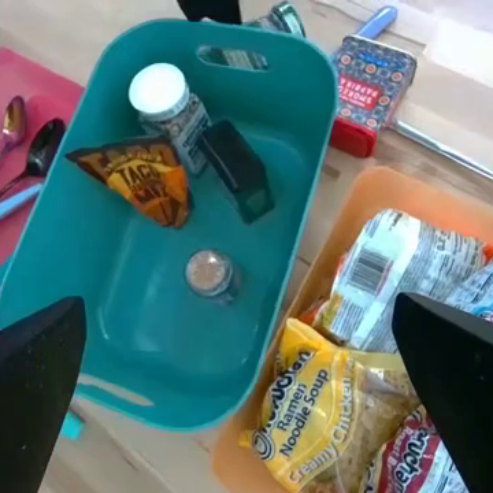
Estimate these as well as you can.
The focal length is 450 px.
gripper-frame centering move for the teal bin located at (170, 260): Left 1.8 inches / down 4.1 inches
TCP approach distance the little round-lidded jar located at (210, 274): 9.2 inches
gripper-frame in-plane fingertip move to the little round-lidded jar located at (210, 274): Left 0.4 inches / down 3.7 inches
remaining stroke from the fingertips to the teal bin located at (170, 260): 11.3 inches
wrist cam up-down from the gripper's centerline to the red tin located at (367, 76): Up 2.2 inches
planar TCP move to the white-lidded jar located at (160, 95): Left 1.8 inches / up 1.7 inches
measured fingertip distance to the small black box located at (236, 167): 9.8 inches
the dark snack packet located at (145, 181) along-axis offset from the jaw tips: 10.1 inches
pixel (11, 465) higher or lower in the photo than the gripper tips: Lower
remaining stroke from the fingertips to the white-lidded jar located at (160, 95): 10.0 inches
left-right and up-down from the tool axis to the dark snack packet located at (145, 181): Left 2.4 inches / down 0.9 inches
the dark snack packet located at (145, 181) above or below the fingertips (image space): Above
